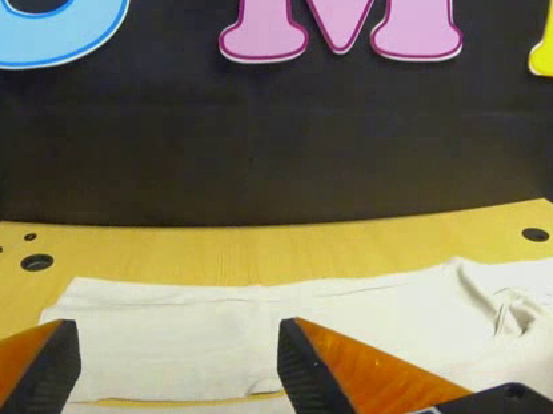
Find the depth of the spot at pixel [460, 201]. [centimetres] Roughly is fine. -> 70 cm
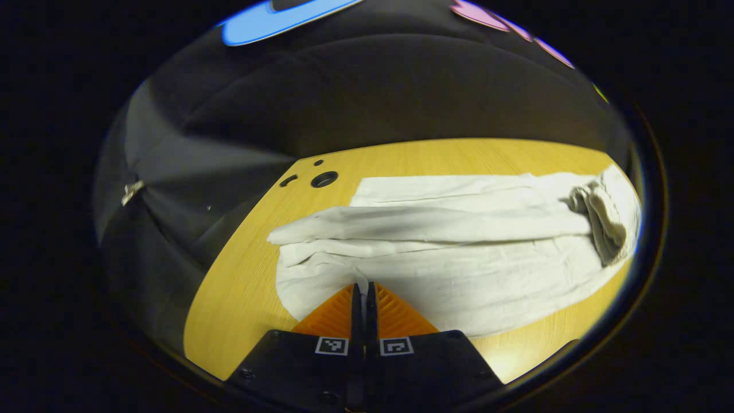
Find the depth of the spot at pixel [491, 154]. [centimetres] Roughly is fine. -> 25 cm
